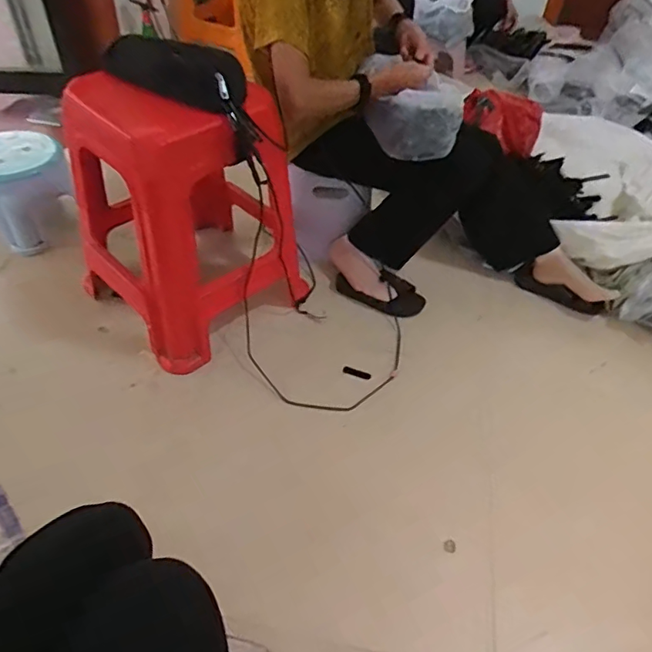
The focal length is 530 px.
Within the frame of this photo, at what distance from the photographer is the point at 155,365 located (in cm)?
106.5

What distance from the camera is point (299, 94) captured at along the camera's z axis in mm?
982

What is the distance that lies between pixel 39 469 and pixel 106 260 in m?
0.41

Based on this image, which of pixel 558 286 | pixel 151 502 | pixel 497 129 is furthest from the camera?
pixel 497 129

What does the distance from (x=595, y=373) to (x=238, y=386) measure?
782 mm

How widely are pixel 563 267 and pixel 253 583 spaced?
0.97 meters

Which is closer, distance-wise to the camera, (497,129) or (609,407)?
(609,407)

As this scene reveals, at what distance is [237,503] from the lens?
84.4cm

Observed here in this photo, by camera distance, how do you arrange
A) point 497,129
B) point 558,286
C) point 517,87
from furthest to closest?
point 517,87
point 497,129
point 558,286

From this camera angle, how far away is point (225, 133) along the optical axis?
2.733 ft

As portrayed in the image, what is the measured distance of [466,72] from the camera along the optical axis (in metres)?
2.19

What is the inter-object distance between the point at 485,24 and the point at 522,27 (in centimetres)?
15.0

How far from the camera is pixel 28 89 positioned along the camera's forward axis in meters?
1.35

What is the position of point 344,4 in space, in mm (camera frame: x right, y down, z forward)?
(39, -663, 1095)

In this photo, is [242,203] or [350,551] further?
[242,203]

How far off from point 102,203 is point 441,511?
897mm

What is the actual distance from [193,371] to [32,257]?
47.1 centimetres

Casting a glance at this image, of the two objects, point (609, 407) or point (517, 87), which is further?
point (517, 87)

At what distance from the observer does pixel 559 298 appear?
1.27m

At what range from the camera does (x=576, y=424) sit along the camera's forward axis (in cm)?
112.4

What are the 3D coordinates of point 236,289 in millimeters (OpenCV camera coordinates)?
(-180, -73, 1064)

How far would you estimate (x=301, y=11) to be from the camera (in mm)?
1017

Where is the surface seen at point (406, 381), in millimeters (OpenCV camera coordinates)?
(168, 117, 1111)
